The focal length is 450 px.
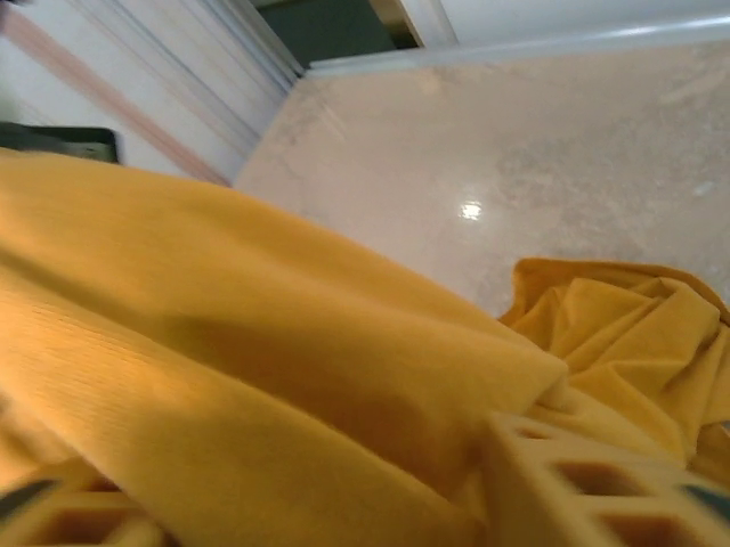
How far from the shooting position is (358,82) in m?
0.68

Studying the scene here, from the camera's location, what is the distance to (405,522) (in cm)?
7.2

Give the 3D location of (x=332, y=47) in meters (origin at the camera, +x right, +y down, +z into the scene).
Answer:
(-0.053, -0.397, 0.793)

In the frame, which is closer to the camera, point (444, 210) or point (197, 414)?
point (197, 414)

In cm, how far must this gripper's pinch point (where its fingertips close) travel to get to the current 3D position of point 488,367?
3.0

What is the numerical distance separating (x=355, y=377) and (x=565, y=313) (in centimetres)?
28.8

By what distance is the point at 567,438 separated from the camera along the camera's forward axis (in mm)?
78

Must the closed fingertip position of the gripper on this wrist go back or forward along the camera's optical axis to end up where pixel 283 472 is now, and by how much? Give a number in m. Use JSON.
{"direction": "back", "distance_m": 0.027}

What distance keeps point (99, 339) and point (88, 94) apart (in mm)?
711

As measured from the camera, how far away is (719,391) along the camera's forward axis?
272 millimetres

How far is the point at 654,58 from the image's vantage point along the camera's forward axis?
1.381ft

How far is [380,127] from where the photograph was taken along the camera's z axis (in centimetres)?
60.0

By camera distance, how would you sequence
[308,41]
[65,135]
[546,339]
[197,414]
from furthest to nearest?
1. [308,41]
2. [546,339]
3. [65,135]
4. [197,414]

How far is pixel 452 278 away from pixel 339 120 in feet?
1.13

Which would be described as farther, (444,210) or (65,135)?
(444,210)

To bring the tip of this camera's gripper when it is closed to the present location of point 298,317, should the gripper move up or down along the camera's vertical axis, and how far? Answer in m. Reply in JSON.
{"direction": "up", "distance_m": 0.026}

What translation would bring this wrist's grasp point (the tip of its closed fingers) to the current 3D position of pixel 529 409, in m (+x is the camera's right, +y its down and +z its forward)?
(0.037, -0.003, 0.006)

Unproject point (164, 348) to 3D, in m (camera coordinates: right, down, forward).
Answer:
(-0.030, 0.012, 0.068)

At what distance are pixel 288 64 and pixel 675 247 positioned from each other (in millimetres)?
696

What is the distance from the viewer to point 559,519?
60 millimetres

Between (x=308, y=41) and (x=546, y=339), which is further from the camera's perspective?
(x=308, y=41)

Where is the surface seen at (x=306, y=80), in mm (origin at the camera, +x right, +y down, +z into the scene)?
(-97, -330, 775)

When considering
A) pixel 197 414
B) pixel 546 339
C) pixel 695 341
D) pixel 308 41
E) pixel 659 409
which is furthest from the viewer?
pixel 308 41

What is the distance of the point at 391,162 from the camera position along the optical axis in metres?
0.55

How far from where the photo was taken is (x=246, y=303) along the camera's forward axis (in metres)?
0.08

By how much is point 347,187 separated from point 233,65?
1.185 ft

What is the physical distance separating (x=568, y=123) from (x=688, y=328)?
0.24 meters
